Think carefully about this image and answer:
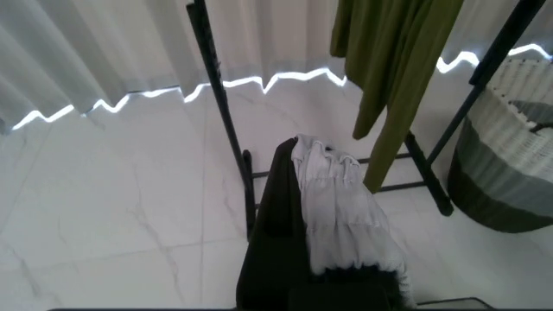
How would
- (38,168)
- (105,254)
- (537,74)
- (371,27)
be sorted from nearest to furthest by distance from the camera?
(371,27) → (537,74) → (105,254) → (38,168)

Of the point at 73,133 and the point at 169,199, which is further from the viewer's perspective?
the point at 73,133

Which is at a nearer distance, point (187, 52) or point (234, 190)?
point (234, 190)

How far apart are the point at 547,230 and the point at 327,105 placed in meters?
0.951

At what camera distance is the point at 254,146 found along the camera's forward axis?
49.76 inches

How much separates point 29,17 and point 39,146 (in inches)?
22.89

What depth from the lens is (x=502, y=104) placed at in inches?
28.88

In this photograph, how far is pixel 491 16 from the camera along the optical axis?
1336 mm

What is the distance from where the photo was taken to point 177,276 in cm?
95.1

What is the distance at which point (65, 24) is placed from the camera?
1.094 metres

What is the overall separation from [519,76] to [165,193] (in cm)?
129.7

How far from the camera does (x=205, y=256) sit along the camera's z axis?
0.988 meters

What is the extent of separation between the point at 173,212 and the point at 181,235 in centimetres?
10.7

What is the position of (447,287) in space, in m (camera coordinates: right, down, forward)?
(0.551, 0.412, 0.891)

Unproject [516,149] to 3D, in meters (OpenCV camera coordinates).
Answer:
(0.640, -0.023, 0.735)

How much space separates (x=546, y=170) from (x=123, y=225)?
1347mm

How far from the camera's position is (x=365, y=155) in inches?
47.12

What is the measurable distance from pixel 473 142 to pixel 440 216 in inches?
12.07

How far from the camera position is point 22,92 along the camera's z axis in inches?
51.29

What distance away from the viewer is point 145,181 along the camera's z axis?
1.179 meters

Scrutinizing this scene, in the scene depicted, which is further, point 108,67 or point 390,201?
point 108,67

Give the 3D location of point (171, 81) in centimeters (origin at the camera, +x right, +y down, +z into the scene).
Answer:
(-52.8, -39.3, 143.2)

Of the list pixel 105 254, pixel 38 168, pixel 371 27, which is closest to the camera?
pixel 371 27
